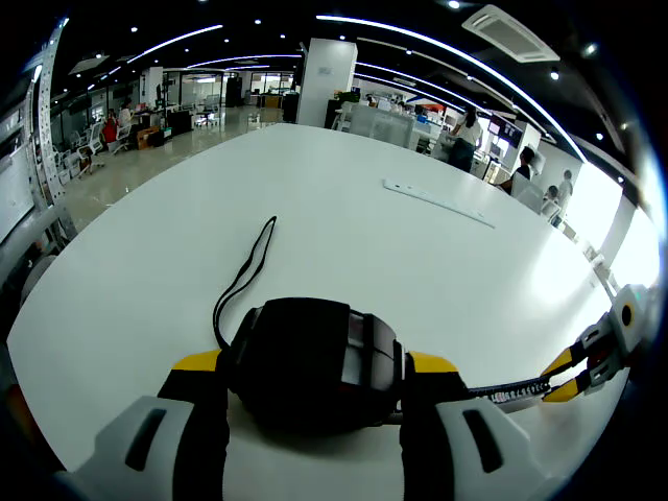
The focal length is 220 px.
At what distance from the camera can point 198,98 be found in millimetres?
3889

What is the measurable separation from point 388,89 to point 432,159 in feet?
19.805

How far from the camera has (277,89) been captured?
482.9 cm

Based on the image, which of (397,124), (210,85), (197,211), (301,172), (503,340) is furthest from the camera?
(210,85)

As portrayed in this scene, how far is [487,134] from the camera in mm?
2441

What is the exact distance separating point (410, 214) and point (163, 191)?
1.374 ft

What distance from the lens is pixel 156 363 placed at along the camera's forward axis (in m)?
0.110

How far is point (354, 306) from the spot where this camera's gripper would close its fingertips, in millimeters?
76

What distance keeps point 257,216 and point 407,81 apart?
7010mm

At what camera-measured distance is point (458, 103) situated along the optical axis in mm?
4487

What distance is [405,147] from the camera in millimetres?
1358

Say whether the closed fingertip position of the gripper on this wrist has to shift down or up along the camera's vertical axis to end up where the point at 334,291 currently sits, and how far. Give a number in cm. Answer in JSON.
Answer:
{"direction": "up", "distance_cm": 2.4}

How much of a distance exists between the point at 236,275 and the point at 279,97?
253.59 inches

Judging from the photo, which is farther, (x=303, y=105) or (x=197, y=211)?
(x=303, y=105)

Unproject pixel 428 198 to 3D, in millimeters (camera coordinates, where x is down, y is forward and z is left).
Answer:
(-114, 419, -217)

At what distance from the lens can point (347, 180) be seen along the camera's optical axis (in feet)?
1.339

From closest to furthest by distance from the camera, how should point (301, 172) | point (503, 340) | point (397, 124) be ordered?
1. point (503, 340)
2. point (301, 172)
3. point (397, 124)

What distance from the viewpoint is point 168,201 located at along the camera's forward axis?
26.4cm

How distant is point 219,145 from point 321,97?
15.742ft

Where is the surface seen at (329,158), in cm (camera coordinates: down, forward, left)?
(-23.3, 50.7, -1.0)

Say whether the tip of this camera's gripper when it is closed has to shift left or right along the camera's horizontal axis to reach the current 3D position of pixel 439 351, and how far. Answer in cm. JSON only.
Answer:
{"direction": "right", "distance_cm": 9.7}

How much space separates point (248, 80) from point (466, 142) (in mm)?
5912

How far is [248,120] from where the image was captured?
4309 millimetres

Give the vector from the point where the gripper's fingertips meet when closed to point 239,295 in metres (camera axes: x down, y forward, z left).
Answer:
(-0.022, 0.059, 0.076)

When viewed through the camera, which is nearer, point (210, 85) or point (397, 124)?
point (397, 124)

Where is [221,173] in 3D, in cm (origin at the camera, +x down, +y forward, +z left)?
(-14.5, 35.5, 18.9)

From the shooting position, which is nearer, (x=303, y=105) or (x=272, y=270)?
(x=272, y=270)
